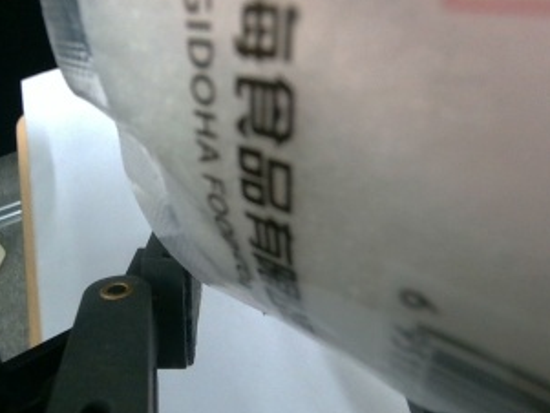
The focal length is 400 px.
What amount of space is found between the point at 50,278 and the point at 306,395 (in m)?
0.14

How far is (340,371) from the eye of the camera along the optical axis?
0.16 m

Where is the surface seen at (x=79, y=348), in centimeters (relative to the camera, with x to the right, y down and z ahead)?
(-3.1, 2.2, 6.0)

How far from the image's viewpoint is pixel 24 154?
26.4 centimetres

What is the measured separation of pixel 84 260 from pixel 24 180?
0.303 ft

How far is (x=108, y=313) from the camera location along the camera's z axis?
0.07 meters

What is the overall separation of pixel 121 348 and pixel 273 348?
0.377 ft

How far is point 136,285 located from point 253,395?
0.10m

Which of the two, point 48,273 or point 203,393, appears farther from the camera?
point 48,273

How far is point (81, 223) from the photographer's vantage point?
218 millimetres

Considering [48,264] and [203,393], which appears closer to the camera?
[203,393]

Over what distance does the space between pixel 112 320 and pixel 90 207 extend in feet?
0.59

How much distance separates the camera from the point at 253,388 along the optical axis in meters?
0.16

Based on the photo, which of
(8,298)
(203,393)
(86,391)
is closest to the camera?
(86,391)

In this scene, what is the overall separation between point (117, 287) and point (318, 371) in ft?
0.36

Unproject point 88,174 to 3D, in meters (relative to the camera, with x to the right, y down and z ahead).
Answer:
(-0.119, -0.020, 0.241)

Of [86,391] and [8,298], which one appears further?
[8,298]

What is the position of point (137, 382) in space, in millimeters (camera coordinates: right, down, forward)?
(-20, 26, 56)

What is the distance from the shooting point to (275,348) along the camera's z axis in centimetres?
16.8

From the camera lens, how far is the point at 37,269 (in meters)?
0.20

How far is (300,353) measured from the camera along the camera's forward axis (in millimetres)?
166

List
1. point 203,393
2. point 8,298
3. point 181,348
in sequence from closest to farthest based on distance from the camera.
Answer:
point 181,348 < point 203,393 < point 8,298

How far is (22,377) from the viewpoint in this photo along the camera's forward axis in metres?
0.06
